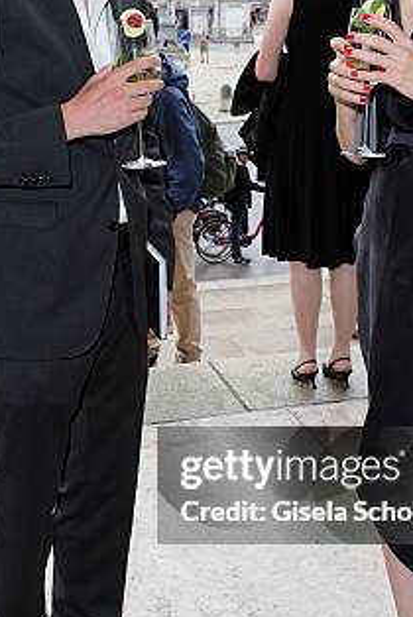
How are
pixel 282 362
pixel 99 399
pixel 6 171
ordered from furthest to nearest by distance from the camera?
pixel 282 362
pixel 99 399
pixel 6 171

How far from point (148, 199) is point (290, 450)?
171 cm

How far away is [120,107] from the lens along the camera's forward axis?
180cm

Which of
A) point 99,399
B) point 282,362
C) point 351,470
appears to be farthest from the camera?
point 282,362

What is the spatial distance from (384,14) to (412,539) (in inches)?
42.8

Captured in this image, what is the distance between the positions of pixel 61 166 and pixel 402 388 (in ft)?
2.69

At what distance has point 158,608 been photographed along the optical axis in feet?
9.07

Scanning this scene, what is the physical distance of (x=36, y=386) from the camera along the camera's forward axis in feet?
6.55

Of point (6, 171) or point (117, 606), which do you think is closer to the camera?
point (6, 171)

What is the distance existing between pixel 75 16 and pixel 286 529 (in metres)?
1.85

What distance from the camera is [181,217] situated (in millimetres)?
5180

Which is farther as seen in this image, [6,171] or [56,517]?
[56,517]

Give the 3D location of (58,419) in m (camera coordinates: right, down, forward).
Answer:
(-0.30, 0.23, 2.04)

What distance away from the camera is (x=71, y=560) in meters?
2.34

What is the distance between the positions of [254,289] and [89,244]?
6836mm

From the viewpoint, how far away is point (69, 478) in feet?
7.55

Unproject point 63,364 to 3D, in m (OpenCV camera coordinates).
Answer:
(-0.29, 0.11, 2.02)

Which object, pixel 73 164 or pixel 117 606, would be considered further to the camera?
pixel 117 606

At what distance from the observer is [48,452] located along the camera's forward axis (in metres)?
2.04

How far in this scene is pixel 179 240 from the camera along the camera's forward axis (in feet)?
17.3

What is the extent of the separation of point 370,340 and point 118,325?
552 millimetres

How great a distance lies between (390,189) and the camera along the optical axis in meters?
2.04

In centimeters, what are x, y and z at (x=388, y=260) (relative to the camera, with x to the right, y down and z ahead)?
(38, -10, 205)
